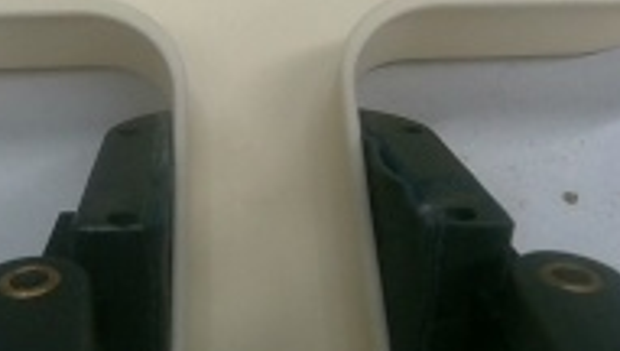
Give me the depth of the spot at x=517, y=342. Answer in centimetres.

7.0

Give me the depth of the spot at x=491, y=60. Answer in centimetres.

12.4

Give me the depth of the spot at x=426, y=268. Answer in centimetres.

7.6

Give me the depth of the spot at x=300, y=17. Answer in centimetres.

11.7

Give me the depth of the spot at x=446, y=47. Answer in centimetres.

11.4

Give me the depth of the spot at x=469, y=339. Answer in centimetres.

7.8

